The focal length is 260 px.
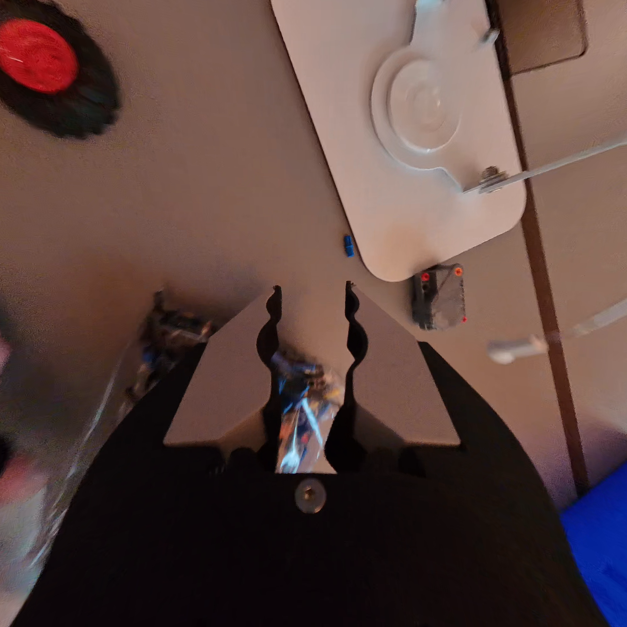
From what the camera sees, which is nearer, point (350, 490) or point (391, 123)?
point (350, 490)

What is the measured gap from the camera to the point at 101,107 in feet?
0.469

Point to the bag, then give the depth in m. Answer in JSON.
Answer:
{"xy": [305, 400], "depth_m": 0.183}

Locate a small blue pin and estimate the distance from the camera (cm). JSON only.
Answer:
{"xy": [348, 246], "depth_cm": 19.9}

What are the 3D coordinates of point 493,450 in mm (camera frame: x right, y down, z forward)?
(42, 32, 61)

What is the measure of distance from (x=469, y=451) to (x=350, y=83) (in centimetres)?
23.6

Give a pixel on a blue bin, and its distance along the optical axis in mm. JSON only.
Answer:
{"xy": [597, 542], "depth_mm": 260}

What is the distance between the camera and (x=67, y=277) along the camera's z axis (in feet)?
0.521

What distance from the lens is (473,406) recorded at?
7.1cm

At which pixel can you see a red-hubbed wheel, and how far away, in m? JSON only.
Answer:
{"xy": [44, 68], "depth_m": 0.133}

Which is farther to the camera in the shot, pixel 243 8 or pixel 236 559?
pixel 243 8

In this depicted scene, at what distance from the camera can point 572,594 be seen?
0.042 metres

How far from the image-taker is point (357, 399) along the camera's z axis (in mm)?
73

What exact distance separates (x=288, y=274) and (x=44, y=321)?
0.497 ft

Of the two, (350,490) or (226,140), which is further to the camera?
(226,140)

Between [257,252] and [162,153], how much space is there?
82 mm

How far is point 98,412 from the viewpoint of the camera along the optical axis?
16.9 centimetres

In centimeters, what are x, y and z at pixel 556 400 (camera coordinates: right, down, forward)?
(25.8, 9.3, 28.0)

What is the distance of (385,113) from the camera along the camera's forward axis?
0.634ft

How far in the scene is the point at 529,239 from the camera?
9.83 inches

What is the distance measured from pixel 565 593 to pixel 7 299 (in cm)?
24.9
